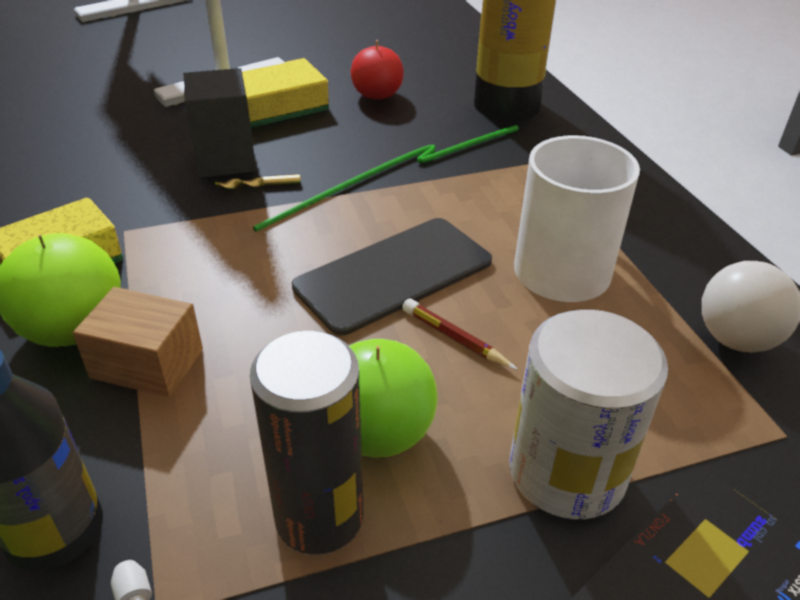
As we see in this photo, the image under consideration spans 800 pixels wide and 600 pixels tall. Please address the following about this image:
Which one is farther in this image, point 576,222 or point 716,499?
point 576,222

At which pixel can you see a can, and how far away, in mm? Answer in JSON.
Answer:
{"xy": [584, 411], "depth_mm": 388}

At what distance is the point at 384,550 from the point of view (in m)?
0.438

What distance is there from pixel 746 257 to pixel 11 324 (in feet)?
1.933

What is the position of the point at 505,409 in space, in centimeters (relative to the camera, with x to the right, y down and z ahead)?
(7.3, 7.6, 51.9)

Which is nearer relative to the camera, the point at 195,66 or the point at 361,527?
the point at 361,527

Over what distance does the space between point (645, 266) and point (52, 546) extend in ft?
1.608

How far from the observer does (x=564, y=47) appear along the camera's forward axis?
267.2 cm

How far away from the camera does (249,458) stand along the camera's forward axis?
485 millimetres

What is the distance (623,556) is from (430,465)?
13.0cm

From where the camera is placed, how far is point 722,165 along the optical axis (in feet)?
6.822

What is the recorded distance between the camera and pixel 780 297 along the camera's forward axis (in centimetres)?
52.1

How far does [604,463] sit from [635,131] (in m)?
1.983

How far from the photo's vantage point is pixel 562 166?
2.007 ft

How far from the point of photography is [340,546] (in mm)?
431

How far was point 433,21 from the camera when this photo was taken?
1051 millimetres

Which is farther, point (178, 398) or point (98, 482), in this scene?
point (178, 398)

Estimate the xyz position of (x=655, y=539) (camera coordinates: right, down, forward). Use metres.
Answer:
(0.142, 0.134, 0.420)
